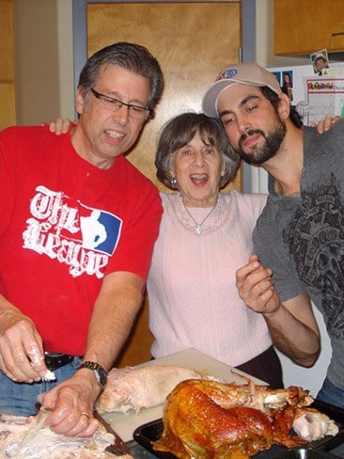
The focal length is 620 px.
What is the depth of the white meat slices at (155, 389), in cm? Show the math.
Endpoints: (105, 385), (201, 377)
Physical size ~ 24.8 cm
Size in pixels = sqrt((201 - 105)**2 + (385 - 377)**2) = 96 px
Depth = focal length * physical size / size in pixels = 620 * 24.8 / 96 = 160.2 cm
